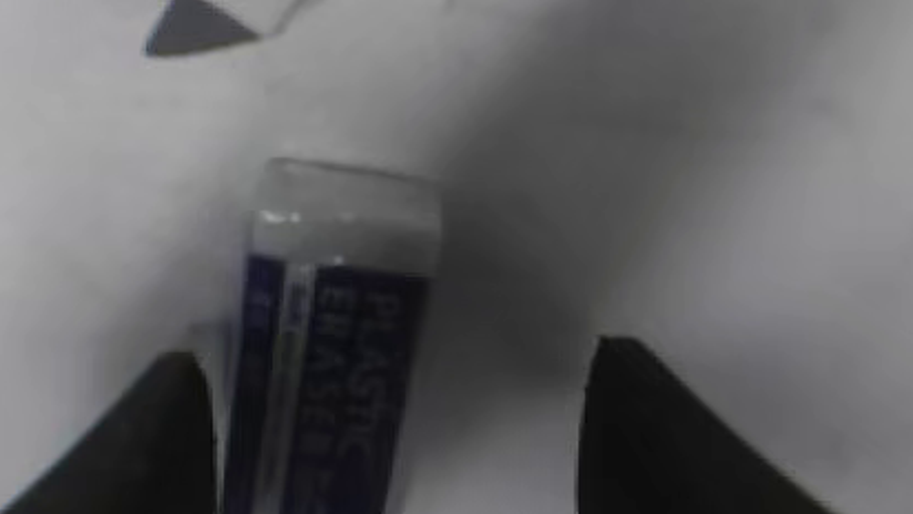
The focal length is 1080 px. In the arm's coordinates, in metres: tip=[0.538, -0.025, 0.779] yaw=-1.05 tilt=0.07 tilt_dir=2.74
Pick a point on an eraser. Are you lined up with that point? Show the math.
Eraser: at (326, 393)
Where the gripper would land: (400, 423)
Gap right in the image ≈ -0.008 m
Gap up in the image ≈ 0.004 m
Image right, in the arm's axes = (cos(yaw), sin(yaw)) = (cos(-1.05), sin(-1.05)) = (0.498, -0.867)
Image up, in the arm's axes = (-sin(yaw), cos(yaw)) = (0.867, 0.498)
Move = gap right * image right + gap up * image up = -0.008 * (0.498, -0.867) + 0.004 * (0.867, 0.498) = (-0.001, 0.009) m
New position = tip + move = (0.538, -0.025) + (-0.001, 0.009) = (0.537, -0.016) m
Length of the move = sqrt((-0.001)^2 + 0.009^2) = 0.009 m
Lined up (within 0.02 m)? 0.009 < 0.02, so yes
